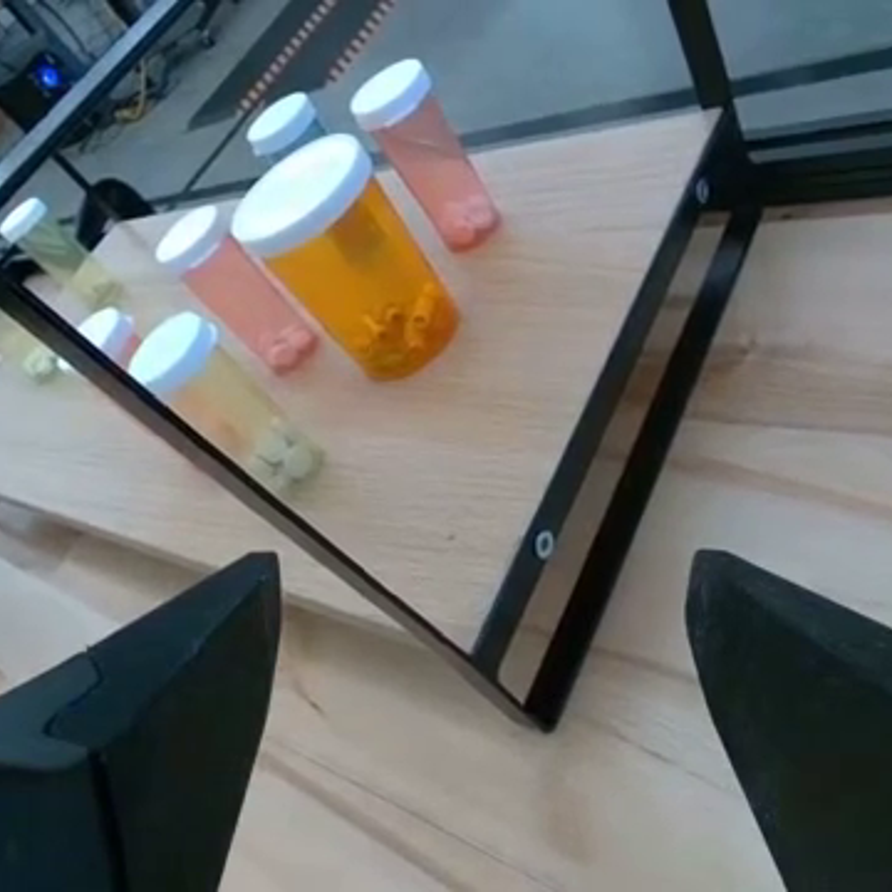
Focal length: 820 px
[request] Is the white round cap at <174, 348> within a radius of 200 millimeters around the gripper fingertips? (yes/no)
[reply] yes
